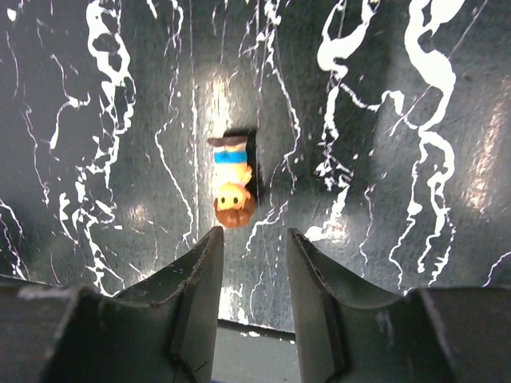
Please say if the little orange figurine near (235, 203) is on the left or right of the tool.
Going by the photo, left.

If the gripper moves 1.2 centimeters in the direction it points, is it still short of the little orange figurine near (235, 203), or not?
Yes

